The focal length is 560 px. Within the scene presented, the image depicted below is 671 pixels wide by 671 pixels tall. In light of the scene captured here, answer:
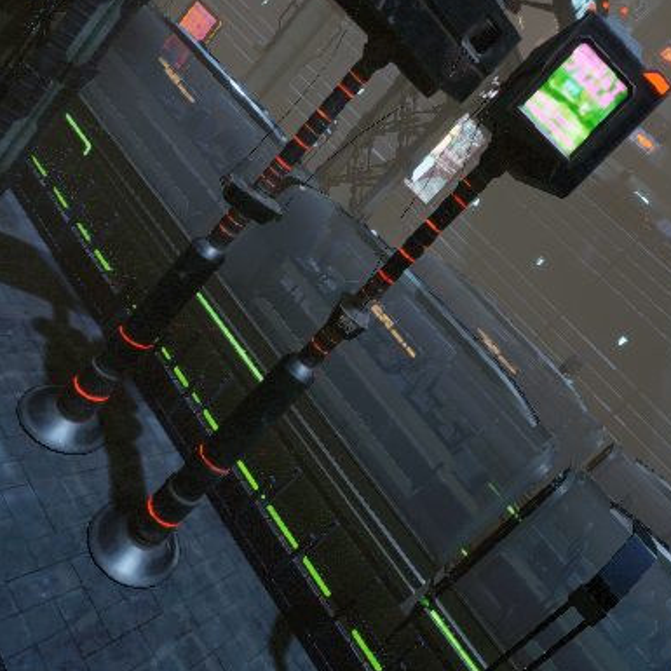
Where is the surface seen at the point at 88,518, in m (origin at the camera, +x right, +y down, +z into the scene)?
(-3.52, 2.62, 9.08)

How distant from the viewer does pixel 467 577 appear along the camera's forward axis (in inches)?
393

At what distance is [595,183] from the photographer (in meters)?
31.0

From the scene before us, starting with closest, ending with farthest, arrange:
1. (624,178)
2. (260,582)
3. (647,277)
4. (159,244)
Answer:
(260,582), (159,244), (647,277), (624,178)

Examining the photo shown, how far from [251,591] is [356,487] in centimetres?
247

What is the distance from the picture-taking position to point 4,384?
9.84m

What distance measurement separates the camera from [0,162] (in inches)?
504

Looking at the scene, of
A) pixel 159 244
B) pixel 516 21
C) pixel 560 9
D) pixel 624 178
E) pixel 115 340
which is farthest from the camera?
pixel 516 21

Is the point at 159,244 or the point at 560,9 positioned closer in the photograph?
the point at 159,244

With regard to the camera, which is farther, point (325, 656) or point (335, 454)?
point (335, 454)

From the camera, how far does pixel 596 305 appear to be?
30792mm

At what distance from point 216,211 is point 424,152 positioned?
1046cm

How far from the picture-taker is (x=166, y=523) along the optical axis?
8.77 metres

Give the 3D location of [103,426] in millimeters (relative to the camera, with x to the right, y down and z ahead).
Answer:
(-3855, 1483, 10422)

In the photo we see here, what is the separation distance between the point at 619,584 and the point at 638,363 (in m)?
27.3

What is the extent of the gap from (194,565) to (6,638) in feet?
9.27

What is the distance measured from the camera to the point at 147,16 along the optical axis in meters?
16.3

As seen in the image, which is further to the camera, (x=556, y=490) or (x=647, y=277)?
(x=647, y=277)

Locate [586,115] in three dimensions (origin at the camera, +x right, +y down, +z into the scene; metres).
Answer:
(2.56, -2.24, 5.20)

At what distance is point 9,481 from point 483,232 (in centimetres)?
3025

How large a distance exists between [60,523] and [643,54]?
162 feet

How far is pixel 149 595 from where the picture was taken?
28.9 ft

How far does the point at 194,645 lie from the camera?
28.6 feet
